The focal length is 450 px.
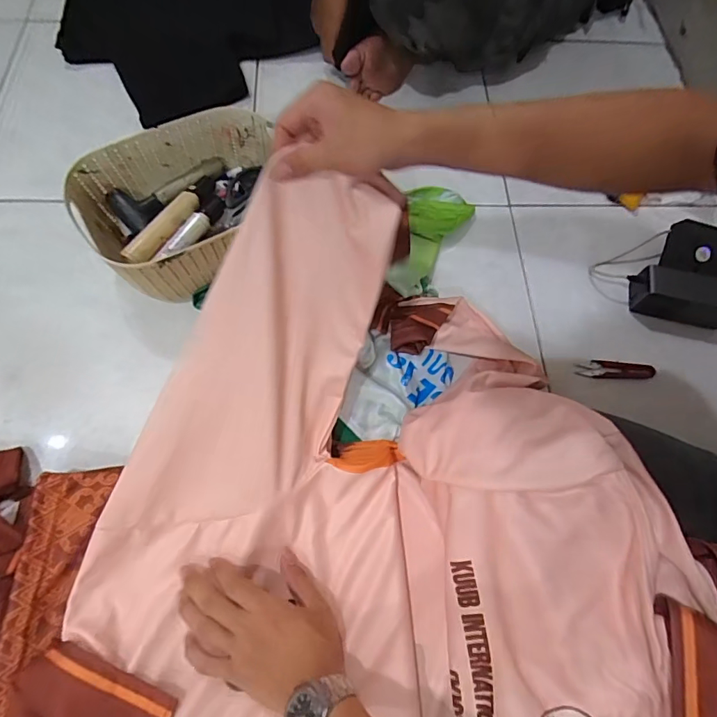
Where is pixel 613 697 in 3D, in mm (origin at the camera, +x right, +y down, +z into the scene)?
(210, 278, 363)

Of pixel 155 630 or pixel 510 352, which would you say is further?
pixel 510 352

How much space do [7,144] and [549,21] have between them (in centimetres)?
89.5

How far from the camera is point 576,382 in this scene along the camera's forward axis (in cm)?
57.9

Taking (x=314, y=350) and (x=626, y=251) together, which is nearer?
(x=314, y=350)

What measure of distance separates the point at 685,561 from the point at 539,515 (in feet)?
0.380

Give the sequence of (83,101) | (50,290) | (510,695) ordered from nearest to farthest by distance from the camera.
(510,695)
(50,290)
(83,101)

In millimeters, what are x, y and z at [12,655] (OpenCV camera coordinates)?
(-310, 267, 422)

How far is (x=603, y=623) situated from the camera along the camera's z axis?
1.211 feet

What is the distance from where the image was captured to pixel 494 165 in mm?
392

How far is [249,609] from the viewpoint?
41.8 cm

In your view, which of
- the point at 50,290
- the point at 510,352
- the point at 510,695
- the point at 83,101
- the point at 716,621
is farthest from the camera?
the point at 83,101

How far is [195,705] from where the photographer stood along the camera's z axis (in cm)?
41.3

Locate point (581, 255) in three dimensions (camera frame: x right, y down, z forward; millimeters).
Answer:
(333, -154, 658)

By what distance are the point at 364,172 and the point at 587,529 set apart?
1.203 feet

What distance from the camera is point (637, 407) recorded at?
0.577 meters

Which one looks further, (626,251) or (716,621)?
(626,251)

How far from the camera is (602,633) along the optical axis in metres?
0.369

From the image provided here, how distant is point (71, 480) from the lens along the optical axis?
48.2 centimetres

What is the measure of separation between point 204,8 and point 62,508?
86.1 cm

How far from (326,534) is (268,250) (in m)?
0.303

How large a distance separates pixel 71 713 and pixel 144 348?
14.13 inches

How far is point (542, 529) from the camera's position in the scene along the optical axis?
386mm
